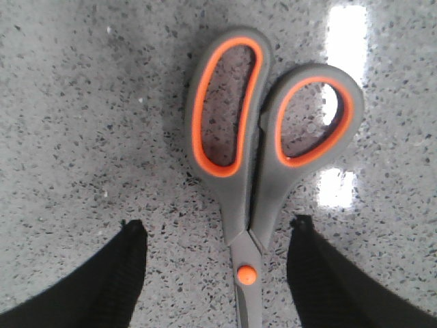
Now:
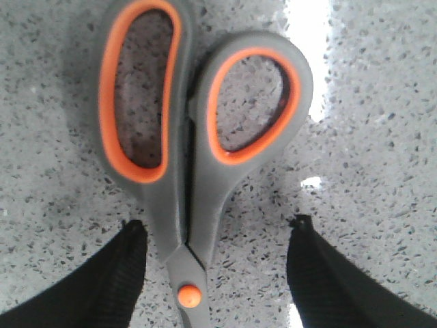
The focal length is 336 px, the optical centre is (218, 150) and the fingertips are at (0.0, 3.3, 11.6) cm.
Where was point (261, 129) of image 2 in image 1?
[316, 140]
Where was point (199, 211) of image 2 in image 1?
[261, 204]
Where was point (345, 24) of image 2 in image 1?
[392, 61]
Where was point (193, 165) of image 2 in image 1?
[260, 165]
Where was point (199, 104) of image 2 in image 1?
[270, 117]
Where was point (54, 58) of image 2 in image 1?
[160, 77]
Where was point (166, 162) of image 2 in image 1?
[240, 161]
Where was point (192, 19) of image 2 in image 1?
[270, 52]
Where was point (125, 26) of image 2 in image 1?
[218, 56]
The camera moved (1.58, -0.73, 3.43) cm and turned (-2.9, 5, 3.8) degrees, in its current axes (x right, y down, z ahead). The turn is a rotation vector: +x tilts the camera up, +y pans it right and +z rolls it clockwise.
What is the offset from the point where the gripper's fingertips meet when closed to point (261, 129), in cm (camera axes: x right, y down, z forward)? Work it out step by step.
Same point in image 1: (316, 140)
Lens distortion: small
Without the rotation = (316, 140) rotated by (2.9, -5, -3.8) degrees = (284, 118)
Parallax in x = 284 − 261 = 23 px
Pixels from centre = 284 − 218 = 66 px
Depth = (focal length × move right − pixels from centre × move ahead) ÷ parallax = (336 × 1.58 − 66 × 3.43) ÷ 23 = (530.88 − 226.38) ÷ 23 = 304.5 ÷ 23 = 13.2 cm
Right of the camera = (x − centre x) × depth ÷ focal length = (261 − 218) × 13.2 ÷ 336 = 1.7 cm
Down from the camera = (y − centre y) × depth ÷ focal length = (129 − 150) × 13.2 ÷ 336 = -0.8 cm
Offset = (right, down, depth) − fingertips = (1.7, -0.8, 13.2) − (0.0, 3.3, 11.6) = (1.7, -4.1, 1.6) cm
Would closing now pinch that exact spot? no
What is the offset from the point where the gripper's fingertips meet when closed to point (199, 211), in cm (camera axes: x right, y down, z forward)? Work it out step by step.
Same point in image 1: (261, 204)
Lens distortion: small
Without the rotation = (261, 204) rotated by (2.9, -5, -3.8) degrees = (234, 184)
Parallax in x = 234 − 199 = 35 px
Pixels from centre = 234 − 218 = 16 px
Depth = (focal length × move right − pixels from centre × move ahead) ÷ parallax = (336 × 1.58 − 16 × 3.43) ÷ 35 = (530.88 − 54.88) ÷ 35 = 476 ÷ 35 = 13.6 cm
Right of the camera = (x − centre x) × depth ÷ focal length = (199 − 218) × 13.6 ÷ 336 = -0.8 cm
Down from the camera = (y − centre y) × depth ÷ focal length = (211 − 150) × 13.6 ÷ 336 = 2.5 cm
Offset = (right, down, depth) − fingertips = (-0.8, 2.5, 13.6) − (0.0, 3.3, 11.6) = (-0.8, -0.8, 2.0) cm
Would closing now pinch that exact spot? no
